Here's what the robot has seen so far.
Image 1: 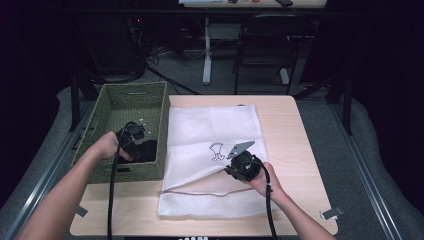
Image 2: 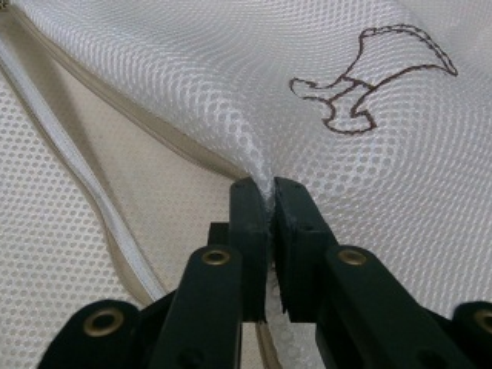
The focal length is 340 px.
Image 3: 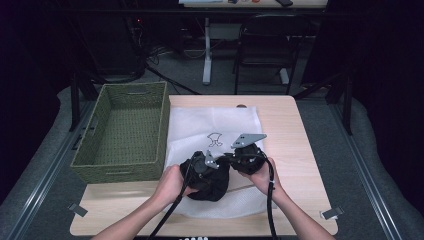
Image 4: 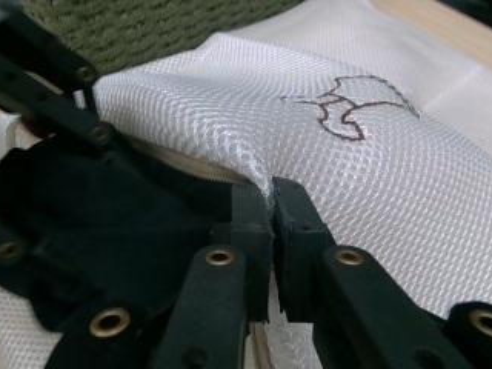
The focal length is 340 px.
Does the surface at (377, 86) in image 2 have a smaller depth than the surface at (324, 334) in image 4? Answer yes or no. No
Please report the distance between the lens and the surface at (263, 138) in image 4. 14.3 centimetres
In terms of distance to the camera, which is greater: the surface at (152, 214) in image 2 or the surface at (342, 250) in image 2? The surface at (152, 214) in image 2
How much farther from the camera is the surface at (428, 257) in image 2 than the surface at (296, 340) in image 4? 7.5 centimetres
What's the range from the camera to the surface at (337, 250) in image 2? 7.5 centimetres
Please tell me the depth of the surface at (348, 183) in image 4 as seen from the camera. 16.5 centimetres
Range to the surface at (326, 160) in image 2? 16.6 centimetres
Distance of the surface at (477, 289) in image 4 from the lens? 17.6 centimetres
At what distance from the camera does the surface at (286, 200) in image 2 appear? 9.1 centimetres
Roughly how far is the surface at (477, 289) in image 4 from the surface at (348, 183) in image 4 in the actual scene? 9.0 centimetres
